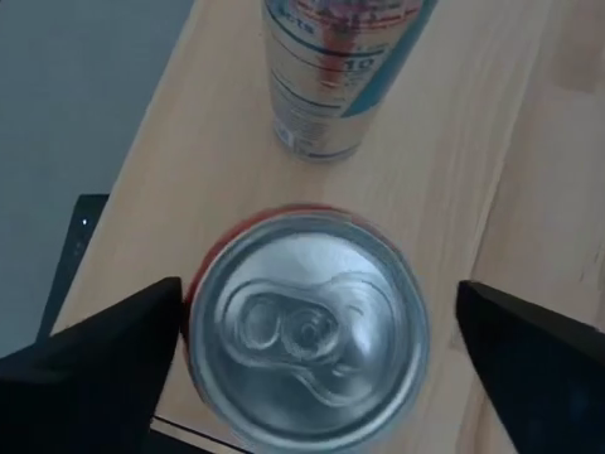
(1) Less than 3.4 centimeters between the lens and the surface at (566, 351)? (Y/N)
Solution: N
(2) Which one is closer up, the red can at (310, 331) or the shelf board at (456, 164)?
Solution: The red can
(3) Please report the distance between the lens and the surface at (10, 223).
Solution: 117.6 centimeters
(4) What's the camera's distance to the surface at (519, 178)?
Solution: 37.7 centimeters
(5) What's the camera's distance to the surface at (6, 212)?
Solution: 118.0 centimeters
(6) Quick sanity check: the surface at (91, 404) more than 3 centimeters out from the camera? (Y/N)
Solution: Y
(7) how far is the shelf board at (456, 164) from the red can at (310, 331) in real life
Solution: 15.8 centimeters
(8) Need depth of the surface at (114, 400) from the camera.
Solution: 7.0 centimeters
